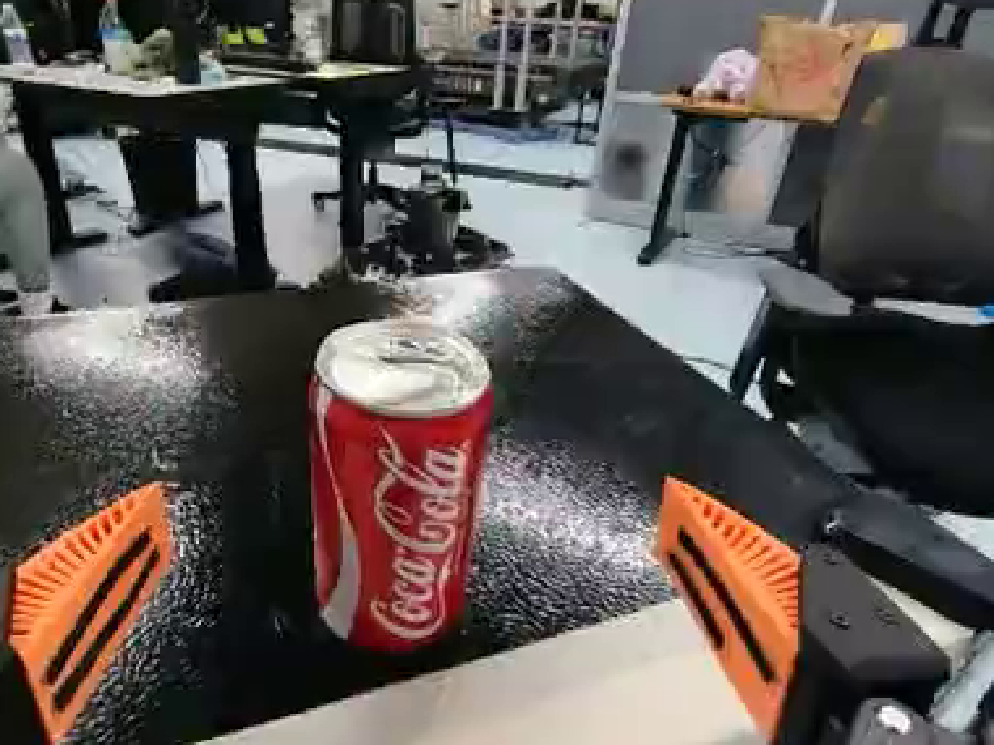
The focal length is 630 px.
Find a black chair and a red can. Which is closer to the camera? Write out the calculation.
Black chair: pixel (927, 192), depth ≈ 116.0 cm
Red can: pixel (404, 456), depth ≈ 18.0 cm
Depths: 18.0 < 116.0
Closer: red can
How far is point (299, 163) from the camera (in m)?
4.50
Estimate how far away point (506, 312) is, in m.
0.48
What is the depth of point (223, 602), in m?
0.24
